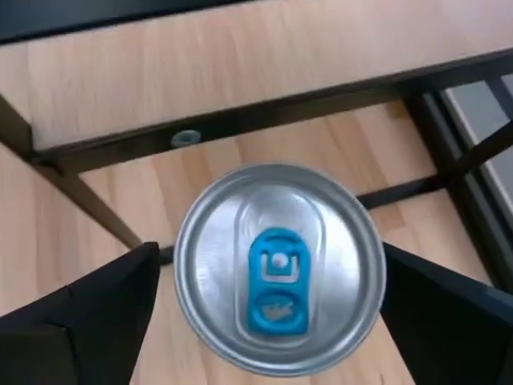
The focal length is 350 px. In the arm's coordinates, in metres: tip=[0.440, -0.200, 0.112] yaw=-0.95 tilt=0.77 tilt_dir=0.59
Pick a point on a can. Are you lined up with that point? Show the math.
Can: at (278, 255)
Where the gripper would land, going straight down: (266, 253)
Error right in the picture ~ 0.000 m
Error up in the picture ~ -0.006 m
Picture right, in the arm's axes = (cos(yaw), sin(yaw)) = (cos(-0.95), sin(-0.95)) = (0.582, -0.813)
Picture up, in the arm's axes = (-sin(yaw), cos(yaw)) = (0.813, 0.582)
Move = error right * picture right + error up * picture up = 0.000 * (0.582, -0.813) + (-0.006) * (0.813, 0.582) = (-0.005, -0.003) m
Target = tip + move = (0.440, -0.200) + (-0.005, -0.003) = (0.435, -0.203) m
Distance to move = sqrt((-0.005)**2 + (-0.003)**2) = 0.006 m
Lined up (within 0.02 m)? 0.006 < 0.02, so yes
